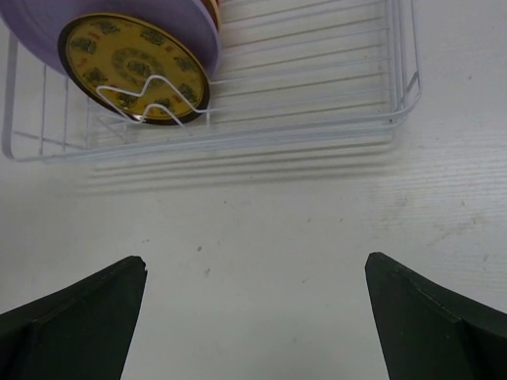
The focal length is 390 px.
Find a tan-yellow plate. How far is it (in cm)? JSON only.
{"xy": [115, 50], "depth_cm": 37.4}
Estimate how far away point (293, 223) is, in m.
0.401
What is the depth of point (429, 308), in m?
0.091
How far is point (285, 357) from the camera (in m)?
0.390
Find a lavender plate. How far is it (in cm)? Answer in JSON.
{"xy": [36, 4], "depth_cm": 34.3}
